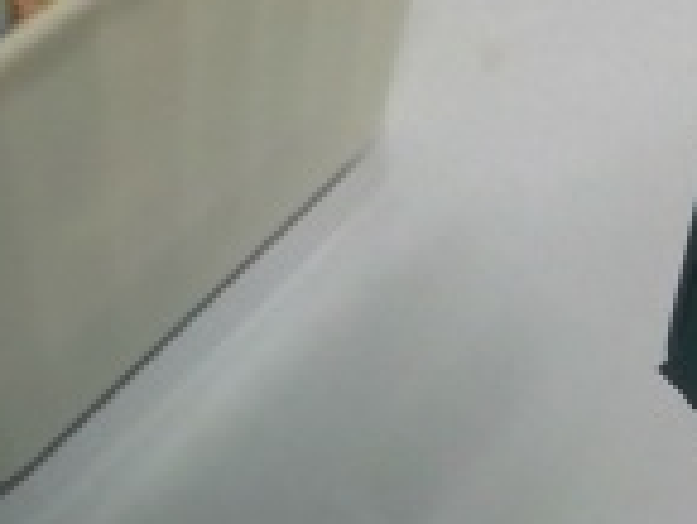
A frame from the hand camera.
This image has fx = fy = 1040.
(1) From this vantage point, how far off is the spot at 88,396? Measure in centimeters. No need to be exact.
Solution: Measured from the camera, the spot at 88,396 is 17 cm away.
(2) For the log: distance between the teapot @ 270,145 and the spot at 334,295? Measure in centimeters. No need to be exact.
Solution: This image doesn't seem to have a teapot in it.
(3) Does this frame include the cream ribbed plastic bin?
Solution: Yes.
